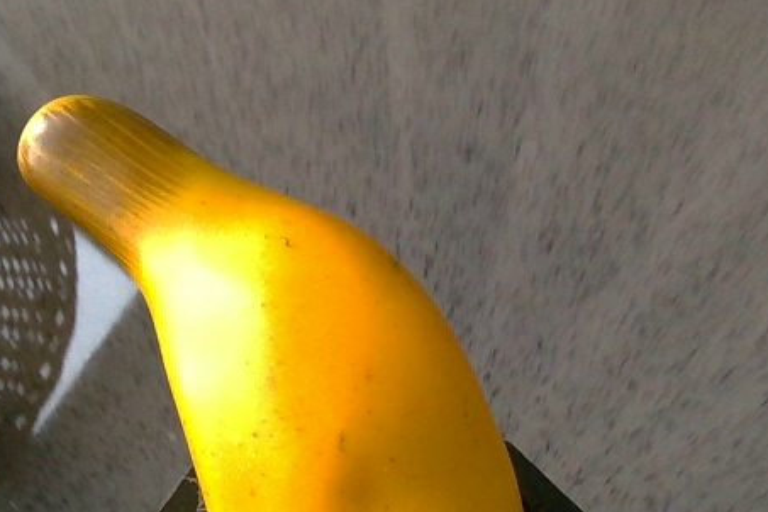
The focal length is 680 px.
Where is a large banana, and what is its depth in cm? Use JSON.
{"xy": [348, 451], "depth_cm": 6.8}
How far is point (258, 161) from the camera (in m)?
0.269
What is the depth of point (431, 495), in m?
0.068
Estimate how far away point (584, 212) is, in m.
0.235
